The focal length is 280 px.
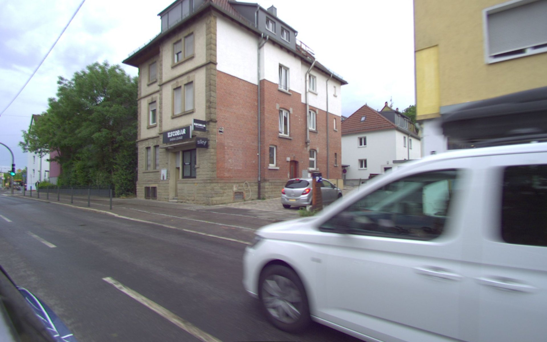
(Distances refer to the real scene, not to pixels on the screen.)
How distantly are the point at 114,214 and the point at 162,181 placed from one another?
6691 millimetres

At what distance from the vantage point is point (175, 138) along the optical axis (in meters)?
17.1

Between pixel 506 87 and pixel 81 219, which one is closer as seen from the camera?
pixel 506 87

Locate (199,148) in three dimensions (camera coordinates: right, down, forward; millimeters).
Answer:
(-3951, -1205, 16190)

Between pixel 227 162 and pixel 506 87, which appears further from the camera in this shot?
pixel 227 162

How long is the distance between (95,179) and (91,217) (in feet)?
63.7

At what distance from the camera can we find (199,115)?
16397 millimetres

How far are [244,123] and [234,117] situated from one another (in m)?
0.93

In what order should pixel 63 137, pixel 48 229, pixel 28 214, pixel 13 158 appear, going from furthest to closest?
pixel 13 158
pixel 63 137
pixel 28 214
pixel 48 229

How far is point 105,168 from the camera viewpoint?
87.4 feet

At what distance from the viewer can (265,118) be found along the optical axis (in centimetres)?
1847

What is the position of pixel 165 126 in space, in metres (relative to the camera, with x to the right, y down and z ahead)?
(-6.83, -2.80, 18.78)

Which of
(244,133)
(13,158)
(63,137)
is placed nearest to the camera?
(244,133)

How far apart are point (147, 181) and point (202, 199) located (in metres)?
7.71

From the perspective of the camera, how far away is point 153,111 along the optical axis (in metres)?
22.0

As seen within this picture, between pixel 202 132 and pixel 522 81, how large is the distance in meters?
13.5

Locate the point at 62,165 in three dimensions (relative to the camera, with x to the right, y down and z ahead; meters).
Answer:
(-28.43, -0.57, 39.04)

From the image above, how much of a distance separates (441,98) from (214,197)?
1141 centimetres

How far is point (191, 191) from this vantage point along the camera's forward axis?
54.5ft

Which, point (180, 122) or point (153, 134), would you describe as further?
point (153, 134)

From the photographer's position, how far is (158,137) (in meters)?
20.5

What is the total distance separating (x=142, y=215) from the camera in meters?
12.0

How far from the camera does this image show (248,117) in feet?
59.0
